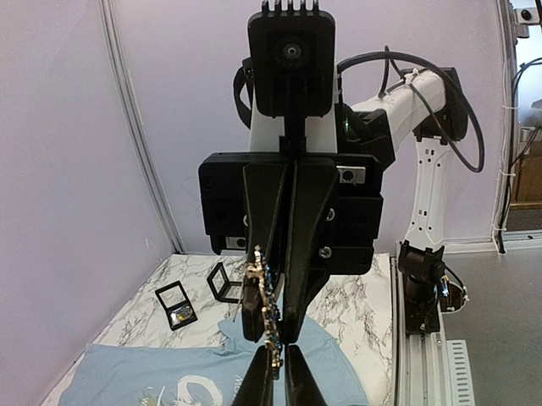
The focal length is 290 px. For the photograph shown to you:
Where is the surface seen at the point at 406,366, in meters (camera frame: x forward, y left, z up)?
(0.406, -0.225, -0.272)

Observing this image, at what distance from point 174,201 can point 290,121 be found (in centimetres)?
84.6

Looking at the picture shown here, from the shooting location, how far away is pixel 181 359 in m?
0.515

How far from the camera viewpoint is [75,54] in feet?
1.905

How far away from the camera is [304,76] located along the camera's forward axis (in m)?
0.113

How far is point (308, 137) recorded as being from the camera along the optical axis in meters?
0.157

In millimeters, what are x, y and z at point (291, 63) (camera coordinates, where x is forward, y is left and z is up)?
(109, -6, 61)

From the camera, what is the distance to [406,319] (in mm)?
494

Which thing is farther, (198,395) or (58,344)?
(58,344)

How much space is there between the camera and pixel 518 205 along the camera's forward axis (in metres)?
1.863

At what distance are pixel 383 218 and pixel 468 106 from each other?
0.405m

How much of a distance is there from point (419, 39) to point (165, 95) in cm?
68.0

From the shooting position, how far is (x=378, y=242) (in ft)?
2.461

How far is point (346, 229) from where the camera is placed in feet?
0.514

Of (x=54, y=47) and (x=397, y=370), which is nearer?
(x=397, y=370)

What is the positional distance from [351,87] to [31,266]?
848 millimetres

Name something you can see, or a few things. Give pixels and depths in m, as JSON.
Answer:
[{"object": "brooch", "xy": [266, 312], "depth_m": 0.082}]
